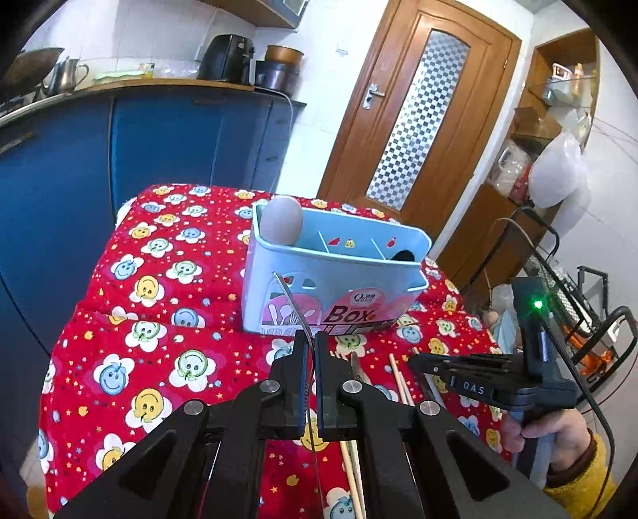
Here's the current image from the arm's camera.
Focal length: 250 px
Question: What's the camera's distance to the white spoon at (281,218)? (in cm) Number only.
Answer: 14.8

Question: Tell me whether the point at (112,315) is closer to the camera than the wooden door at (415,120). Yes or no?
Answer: Yes.

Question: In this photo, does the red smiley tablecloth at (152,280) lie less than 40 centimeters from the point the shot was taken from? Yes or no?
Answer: Yes.

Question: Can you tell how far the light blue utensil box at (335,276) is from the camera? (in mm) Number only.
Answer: 190

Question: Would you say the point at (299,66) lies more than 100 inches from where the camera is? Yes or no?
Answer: No.

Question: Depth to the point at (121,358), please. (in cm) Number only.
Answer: 15.3

